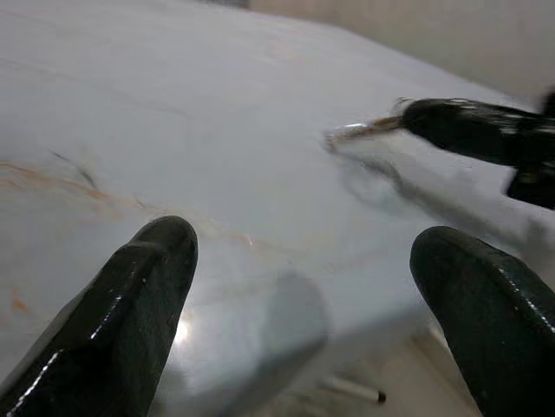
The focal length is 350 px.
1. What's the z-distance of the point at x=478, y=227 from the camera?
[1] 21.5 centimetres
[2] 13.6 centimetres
1
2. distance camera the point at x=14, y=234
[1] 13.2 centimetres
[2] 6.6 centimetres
1
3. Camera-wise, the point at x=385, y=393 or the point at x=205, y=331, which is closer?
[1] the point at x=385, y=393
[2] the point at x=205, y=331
2
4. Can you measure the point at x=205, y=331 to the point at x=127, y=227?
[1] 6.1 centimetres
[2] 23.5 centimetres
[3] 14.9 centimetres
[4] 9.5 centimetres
1
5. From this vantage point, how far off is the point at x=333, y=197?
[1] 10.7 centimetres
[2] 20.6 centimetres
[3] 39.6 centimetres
2
